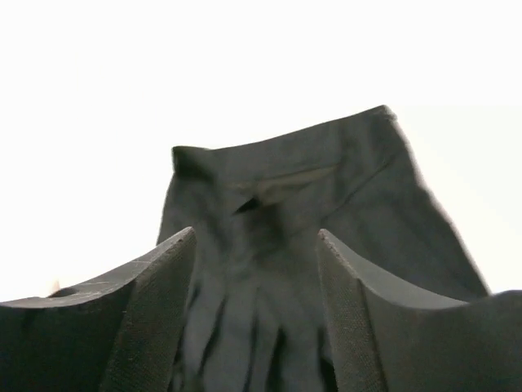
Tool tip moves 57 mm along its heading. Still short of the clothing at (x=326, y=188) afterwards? yes
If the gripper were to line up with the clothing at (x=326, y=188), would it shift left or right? right
